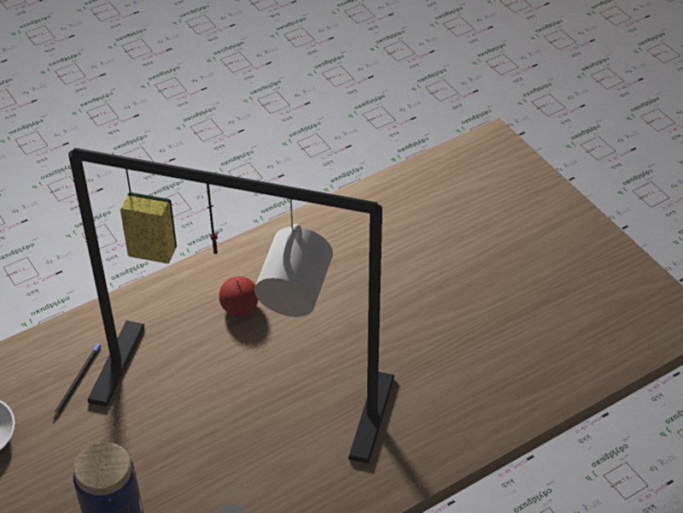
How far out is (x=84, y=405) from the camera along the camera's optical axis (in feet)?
6.518

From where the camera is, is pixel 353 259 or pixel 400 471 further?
pixel 353 259

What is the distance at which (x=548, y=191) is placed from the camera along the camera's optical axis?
229.3 centimetres

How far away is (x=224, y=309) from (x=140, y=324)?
0.432 feet

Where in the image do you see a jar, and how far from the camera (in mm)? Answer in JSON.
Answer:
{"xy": [106, 480], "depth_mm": 1724}

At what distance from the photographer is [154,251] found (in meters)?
1.770

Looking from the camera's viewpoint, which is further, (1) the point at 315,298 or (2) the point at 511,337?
(2) the point at 511,337

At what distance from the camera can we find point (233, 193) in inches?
130.40

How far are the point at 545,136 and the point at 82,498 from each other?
201.6 centimetres

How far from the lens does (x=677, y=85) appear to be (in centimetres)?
358.7

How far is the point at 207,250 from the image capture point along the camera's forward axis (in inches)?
86.74

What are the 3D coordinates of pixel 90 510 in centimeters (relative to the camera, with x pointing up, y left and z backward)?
(-33.3, 33.0, -175.3)

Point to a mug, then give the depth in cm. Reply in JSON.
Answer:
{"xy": [294, 272], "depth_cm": 172.9}

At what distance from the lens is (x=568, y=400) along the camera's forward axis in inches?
78.30

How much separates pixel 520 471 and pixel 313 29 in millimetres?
1547

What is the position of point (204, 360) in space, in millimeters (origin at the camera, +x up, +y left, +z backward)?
(-159, 209, -2044)

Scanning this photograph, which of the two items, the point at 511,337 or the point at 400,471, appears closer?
the point at 400,471

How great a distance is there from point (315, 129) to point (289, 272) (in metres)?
1.781

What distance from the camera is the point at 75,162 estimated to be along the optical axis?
5.654 feet
